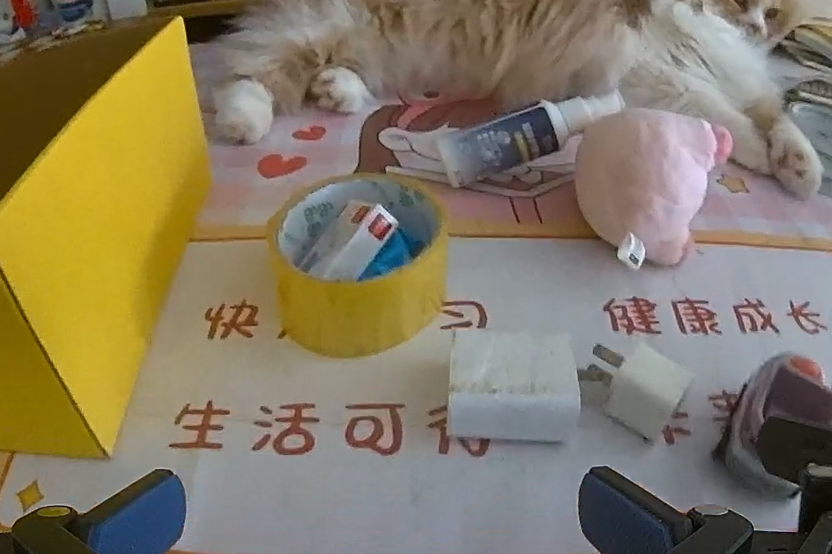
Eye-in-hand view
Q: Scanning the photo from the right edge inward, does the white block seen at <514, 387> show up later than the pink plush?
A: yes
Q: If the arm slides the pink plush to the left in the image, does that move it away from or toward the white block seen at <514, 387>?
A: toward
